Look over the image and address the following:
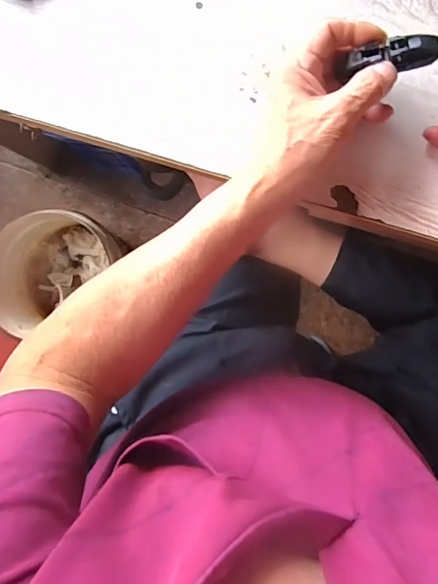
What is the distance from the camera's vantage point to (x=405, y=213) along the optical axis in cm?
35.4

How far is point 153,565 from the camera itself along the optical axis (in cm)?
23.0

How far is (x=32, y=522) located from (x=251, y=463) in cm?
13.7

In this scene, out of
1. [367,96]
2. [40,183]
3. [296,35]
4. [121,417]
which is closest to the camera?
[367,96]

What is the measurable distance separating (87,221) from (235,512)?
2.478ft

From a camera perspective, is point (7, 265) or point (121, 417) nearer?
point (121, 417)

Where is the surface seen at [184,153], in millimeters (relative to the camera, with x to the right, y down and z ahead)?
(-31, -125, 377)

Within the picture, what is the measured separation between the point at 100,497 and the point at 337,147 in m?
0.295

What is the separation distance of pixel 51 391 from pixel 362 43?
0.321 metres

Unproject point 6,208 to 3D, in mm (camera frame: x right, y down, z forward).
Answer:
(-559, -229, 1157)

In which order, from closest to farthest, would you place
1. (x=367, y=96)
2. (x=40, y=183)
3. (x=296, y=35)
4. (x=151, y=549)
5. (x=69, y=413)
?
(x=151, y=549) → (x=367, y=96) → (x=69, y=413) → (x=296, y=35) → (x=40, y=183)

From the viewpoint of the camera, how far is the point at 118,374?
1.123 feet

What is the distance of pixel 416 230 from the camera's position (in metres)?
0.353

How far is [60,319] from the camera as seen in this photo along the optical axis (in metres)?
0.324

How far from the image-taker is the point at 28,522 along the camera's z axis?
9.57 inches

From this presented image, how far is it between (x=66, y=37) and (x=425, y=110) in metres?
0.328

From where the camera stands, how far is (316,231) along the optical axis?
1.729 feet

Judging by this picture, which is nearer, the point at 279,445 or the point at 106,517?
the point at 106,517

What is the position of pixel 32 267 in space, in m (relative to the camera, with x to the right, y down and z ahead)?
(-0.424, -0.063, 1.017)

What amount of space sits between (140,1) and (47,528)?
0.386 m

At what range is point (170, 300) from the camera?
12.74 inches

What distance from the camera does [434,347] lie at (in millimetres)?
530
